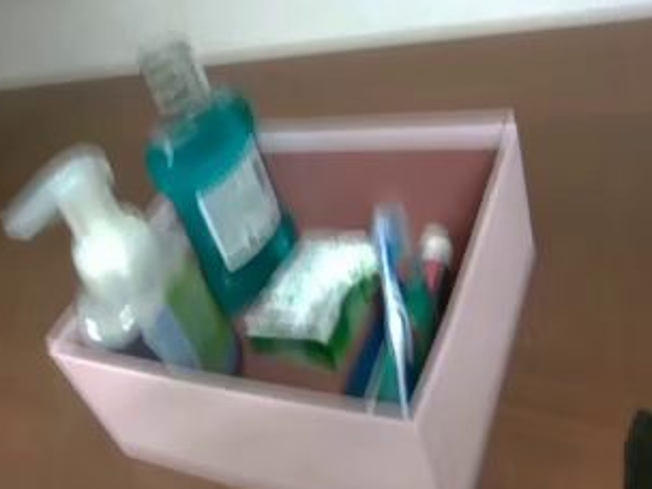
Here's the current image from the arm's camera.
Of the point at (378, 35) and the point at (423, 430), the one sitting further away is the point at (378, 35).
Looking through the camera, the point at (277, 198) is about 0.474 m away.
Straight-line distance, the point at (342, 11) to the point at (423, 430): 0.531 m.
